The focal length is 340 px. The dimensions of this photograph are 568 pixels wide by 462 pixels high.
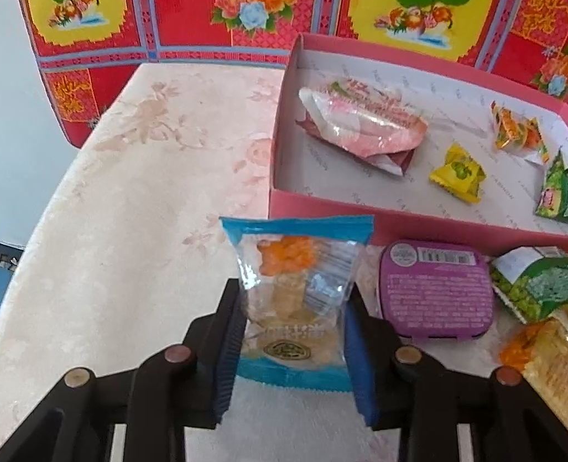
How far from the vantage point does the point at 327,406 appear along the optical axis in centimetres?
12.3

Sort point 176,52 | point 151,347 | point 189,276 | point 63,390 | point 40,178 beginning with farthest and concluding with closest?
point 40,178 → point 176,52 → point 189,276 → point 151,347 → point 63,390

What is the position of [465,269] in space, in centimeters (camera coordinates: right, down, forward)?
(8.6, 2.0, 14.4)

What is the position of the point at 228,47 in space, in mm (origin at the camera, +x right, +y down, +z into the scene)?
(-47, -153, 251)

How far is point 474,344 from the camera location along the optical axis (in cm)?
14.0

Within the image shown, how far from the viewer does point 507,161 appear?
0.217 m

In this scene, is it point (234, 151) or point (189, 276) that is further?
point (234, 151)

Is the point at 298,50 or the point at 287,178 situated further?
the point at 298,50

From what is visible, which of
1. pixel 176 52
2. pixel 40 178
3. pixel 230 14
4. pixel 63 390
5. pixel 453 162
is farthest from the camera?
pixel 40 178

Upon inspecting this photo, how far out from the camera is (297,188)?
184mm

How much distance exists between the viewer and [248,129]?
0.696ft

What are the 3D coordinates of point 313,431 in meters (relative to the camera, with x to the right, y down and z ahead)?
(0.011, 0.080, 0.117)

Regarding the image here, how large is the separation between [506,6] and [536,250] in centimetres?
20.3

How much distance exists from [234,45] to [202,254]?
18.8 cm

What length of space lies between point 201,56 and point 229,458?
28.6 centimetres

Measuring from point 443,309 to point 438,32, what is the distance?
0.722 ft

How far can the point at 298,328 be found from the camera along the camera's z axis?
0.111 metres

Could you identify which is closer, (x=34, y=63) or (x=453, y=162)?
(x=453, y=162)

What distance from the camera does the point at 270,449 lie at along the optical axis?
11.2cm

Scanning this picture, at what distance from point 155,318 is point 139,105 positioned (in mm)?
157

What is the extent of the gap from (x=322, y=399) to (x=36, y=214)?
2.006 ft

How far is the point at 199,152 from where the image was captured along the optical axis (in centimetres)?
19.7

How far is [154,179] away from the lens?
7.11 inches
